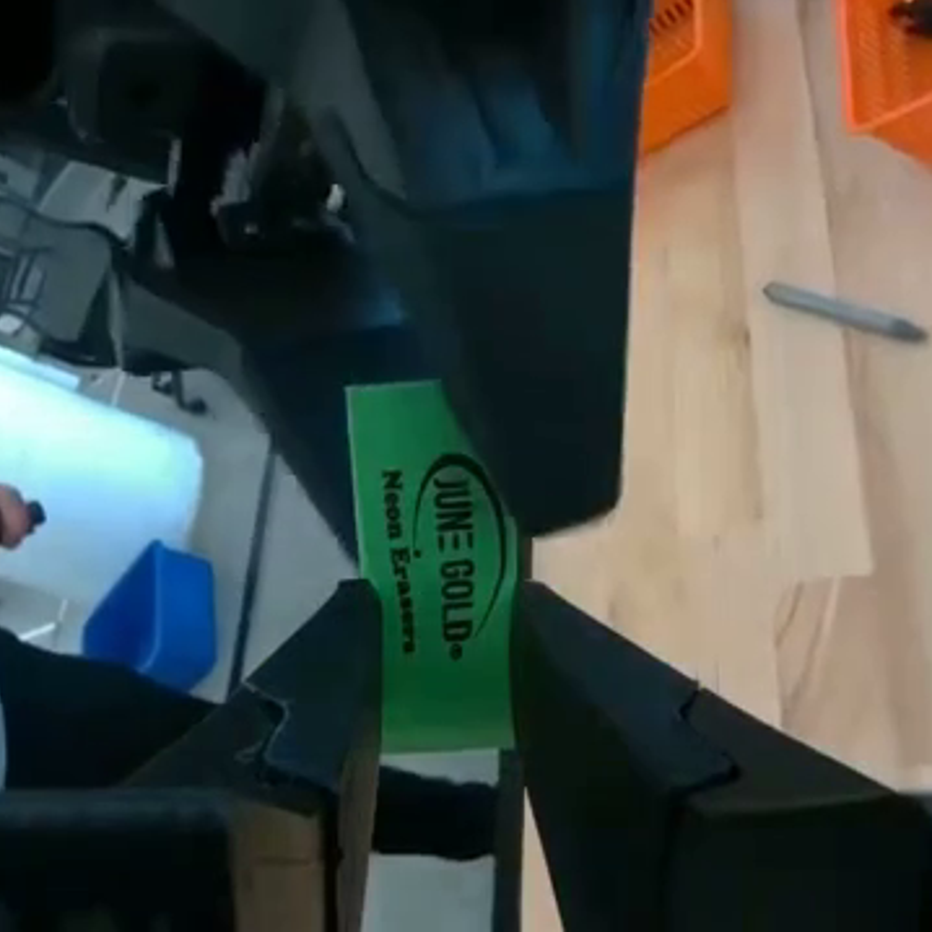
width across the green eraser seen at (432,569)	0.8 inches.
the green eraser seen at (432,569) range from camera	4.1 inches.
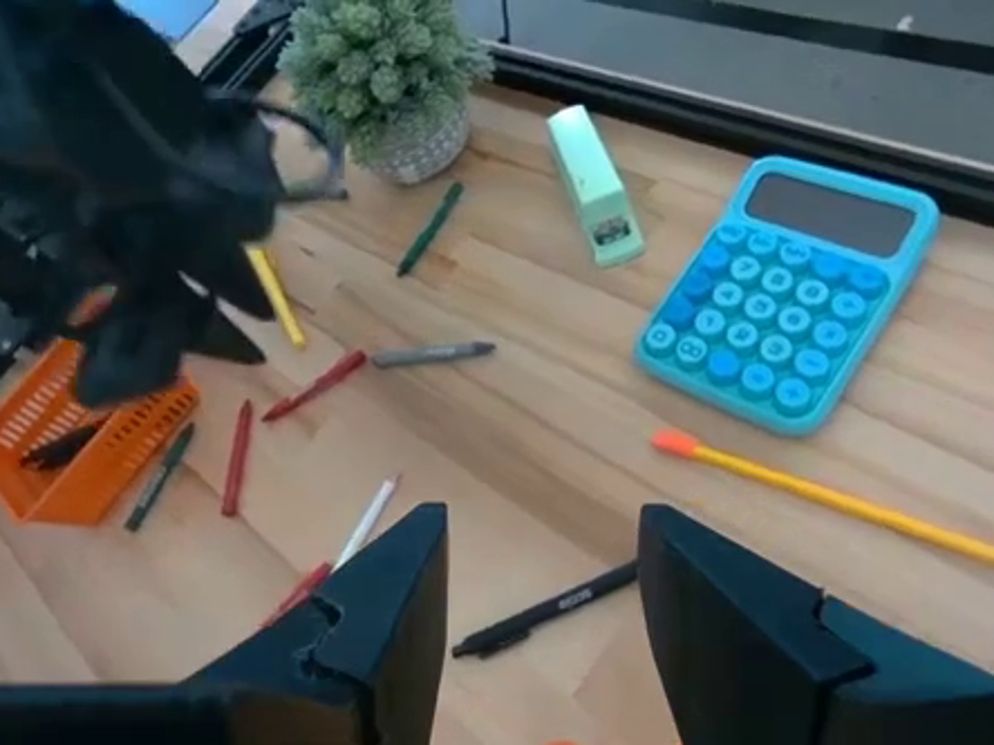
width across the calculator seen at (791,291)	4.4 inches.
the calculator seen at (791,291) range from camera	15.7 inches.
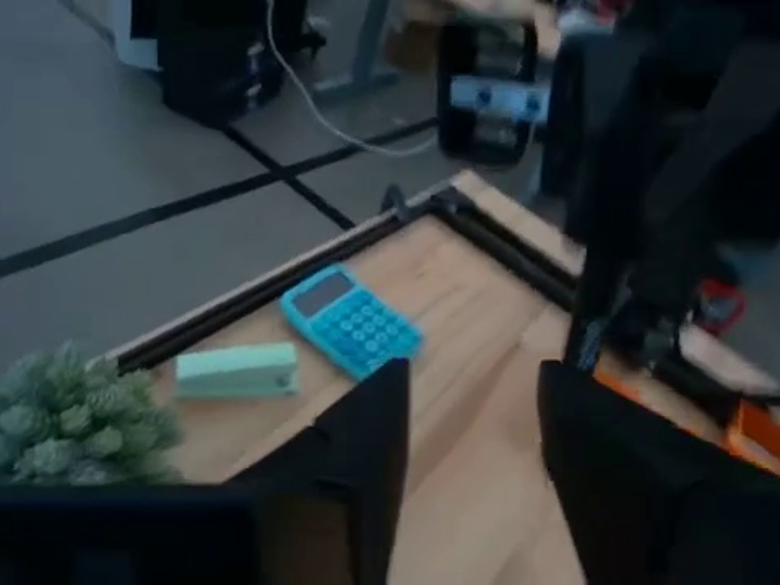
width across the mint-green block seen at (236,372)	2.1 inches.
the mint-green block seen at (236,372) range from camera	20.1 inches.
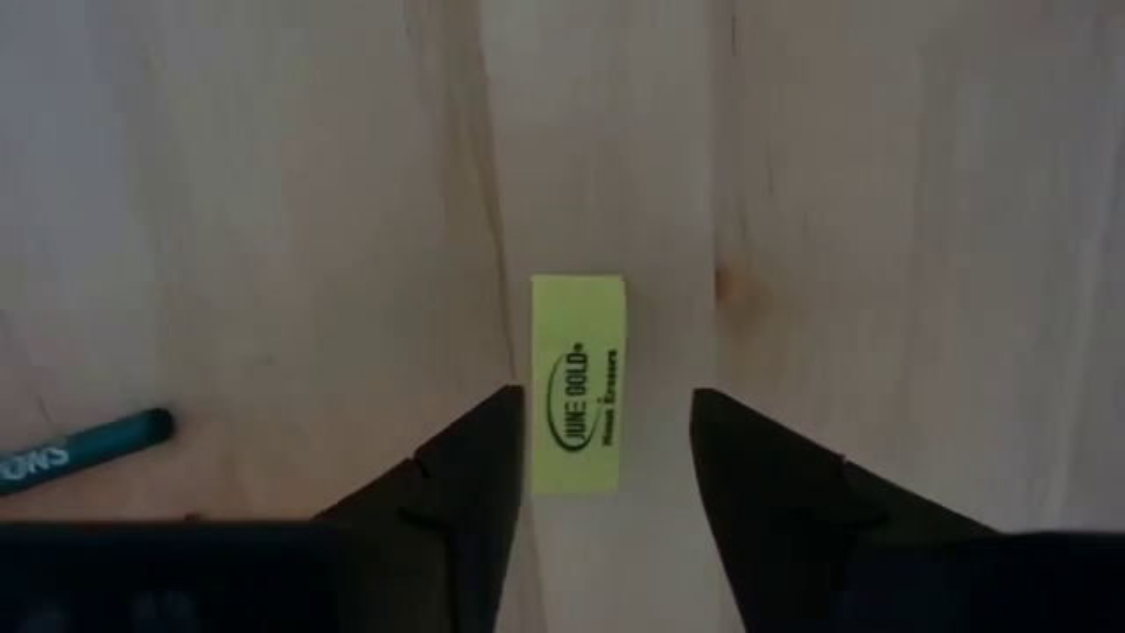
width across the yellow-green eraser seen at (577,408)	0.8 inches.
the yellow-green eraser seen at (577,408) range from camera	5.1 inches.
